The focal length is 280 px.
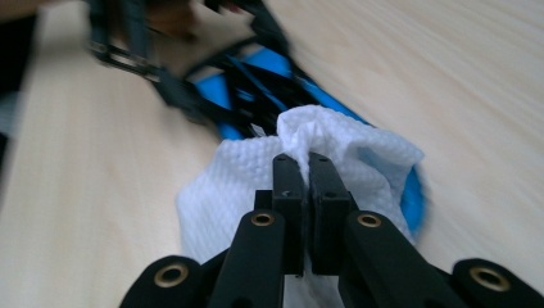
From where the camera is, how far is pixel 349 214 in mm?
69

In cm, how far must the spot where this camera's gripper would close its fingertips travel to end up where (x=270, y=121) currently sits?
5.0

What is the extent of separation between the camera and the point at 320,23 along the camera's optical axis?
231 mm

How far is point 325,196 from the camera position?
2.77 inches

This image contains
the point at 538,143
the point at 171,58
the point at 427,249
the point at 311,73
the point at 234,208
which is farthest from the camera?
the point at 171,58

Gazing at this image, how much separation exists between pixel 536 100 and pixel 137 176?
23.1cm

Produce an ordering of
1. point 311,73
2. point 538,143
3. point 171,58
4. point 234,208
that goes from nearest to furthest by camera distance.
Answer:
point 234,208 → point 538,143 → point 311,73 → point 171,58

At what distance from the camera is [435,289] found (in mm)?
46

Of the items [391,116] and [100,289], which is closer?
[100,289]

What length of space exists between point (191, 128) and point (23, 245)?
0.110 m

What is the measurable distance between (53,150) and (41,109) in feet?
0.182

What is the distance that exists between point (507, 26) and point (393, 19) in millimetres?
75

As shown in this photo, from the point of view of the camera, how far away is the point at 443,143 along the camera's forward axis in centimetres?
14.8

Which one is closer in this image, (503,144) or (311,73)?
(503,144)

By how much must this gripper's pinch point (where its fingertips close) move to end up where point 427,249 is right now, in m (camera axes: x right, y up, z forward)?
(0.058, -0.035, 0.007)

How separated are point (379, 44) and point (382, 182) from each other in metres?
0.144

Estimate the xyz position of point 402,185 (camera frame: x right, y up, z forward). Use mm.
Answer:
(49, -12, 104)

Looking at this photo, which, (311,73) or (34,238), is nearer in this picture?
(34,238)

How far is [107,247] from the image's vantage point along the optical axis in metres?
0.142

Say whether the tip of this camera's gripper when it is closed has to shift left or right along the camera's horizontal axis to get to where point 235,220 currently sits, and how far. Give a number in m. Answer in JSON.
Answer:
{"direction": "left", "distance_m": 0.021}

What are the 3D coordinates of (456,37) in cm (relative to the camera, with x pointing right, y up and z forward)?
(13.0, 8.2, 19.4)

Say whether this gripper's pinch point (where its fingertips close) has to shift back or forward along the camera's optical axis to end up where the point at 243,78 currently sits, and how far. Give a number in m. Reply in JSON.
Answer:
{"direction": "forward", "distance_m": 0.056}

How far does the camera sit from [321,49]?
21.1 centimetres

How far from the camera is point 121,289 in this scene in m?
0.129

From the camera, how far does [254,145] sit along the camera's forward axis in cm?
9.9

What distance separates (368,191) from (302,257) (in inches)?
1.47

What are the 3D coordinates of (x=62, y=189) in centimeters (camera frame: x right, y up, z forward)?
(-12.8, -2.2, 17.0)
